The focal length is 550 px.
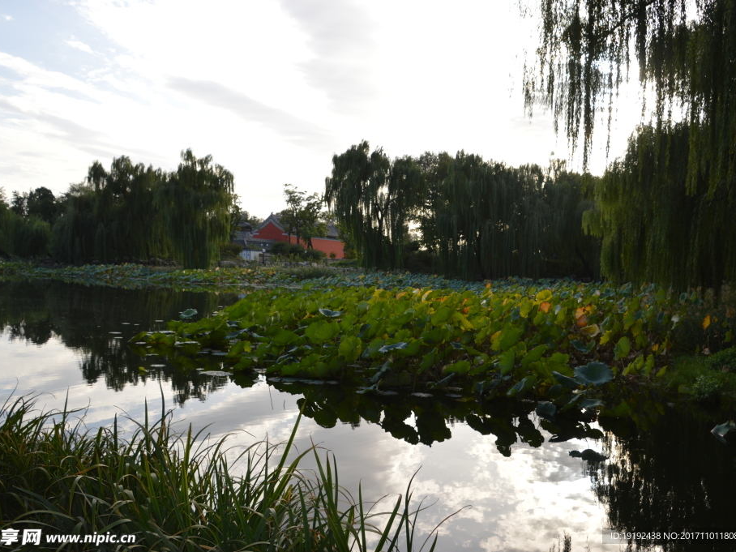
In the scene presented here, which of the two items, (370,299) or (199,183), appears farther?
(199,183)

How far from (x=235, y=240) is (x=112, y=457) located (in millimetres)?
52594

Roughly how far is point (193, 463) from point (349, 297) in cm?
511

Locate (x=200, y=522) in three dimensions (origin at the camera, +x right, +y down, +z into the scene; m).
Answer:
(-0.54, 0.79, 1.77)

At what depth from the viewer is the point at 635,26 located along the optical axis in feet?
13.2

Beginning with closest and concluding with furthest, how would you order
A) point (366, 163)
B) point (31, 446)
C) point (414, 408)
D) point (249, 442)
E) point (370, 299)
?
1. point (31, 446)
2. point (249, 442)
3. point (414, 408)
4. point (370, 299)
5. point (366, 163)

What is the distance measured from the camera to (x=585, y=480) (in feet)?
8.88

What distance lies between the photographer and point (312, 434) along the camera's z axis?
3.31 m

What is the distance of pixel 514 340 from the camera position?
413cm

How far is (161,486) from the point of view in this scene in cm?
191

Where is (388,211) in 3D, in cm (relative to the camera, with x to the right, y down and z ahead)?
(76, -234, 1991)

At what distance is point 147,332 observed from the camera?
21.7ft

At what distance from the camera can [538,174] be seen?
18.0m

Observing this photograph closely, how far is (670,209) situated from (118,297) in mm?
11913

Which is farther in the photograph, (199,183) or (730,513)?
(199,183)

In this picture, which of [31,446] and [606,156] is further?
[606,156]

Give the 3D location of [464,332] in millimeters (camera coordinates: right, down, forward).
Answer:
(888, 519, 4978)

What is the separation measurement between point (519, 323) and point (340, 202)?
15.3 m

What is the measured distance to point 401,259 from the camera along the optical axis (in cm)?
1985

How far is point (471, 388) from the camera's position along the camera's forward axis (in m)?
4.53

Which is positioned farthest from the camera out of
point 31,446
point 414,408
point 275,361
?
point 275,361

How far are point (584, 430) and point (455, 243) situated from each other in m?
13.8

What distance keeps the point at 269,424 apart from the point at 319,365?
1.00 metres
